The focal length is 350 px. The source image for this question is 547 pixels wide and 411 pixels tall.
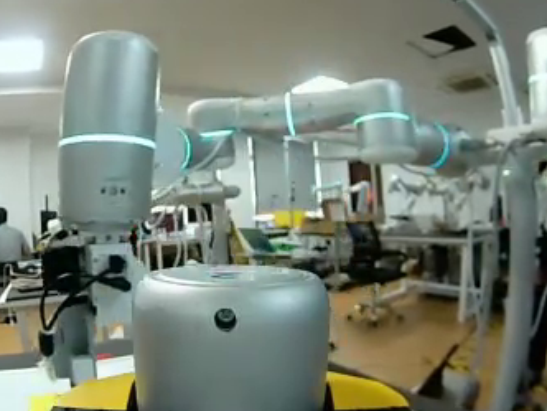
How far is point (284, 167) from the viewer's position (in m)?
5.331

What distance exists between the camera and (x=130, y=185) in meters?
0.293

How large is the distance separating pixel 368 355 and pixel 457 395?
4.103ft

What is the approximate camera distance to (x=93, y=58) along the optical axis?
0.893 feet

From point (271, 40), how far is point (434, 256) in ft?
9.221

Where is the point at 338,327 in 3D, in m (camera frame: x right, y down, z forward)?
(0.586, 1.056, 2.894)

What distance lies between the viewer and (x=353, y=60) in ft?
11.503

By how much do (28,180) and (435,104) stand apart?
5.955 m

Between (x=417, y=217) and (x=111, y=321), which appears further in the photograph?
(x=417, y=217)

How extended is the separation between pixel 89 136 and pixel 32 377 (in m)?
0.494

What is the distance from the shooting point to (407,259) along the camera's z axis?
3.569m

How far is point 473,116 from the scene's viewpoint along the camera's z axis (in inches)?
165.64

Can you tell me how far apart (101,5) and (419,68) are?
3357 mm

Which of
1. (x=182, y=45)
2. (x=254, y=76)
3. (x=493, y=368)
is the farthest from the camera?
(x=254, y=76)

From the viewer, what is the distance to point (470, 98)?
423.1 centimetres

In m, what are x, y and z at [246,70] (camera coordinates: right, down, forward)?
(-0.278, -1.516, 3.697)

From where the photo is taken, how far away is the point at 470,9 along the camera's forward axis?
2.324 feet

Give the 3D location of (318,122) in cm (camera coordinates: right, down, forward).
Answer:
(10.7, -19.1, 79.3)

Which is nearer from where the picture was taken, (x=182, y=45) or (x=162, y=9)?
(x=162, y=9)

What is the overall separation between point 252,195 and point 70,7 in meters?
3.759

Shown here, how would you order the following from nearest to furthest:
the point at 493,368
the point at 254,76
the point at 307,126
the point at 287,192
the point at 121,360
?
the point at 121,360 < the point at 307,126 < the point at 493,368 < the point at 254,76 < the point at 287,192

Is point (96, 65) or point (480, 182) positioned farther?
point (480, 182)

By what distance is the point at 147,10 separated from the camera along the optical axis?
2.295 meters
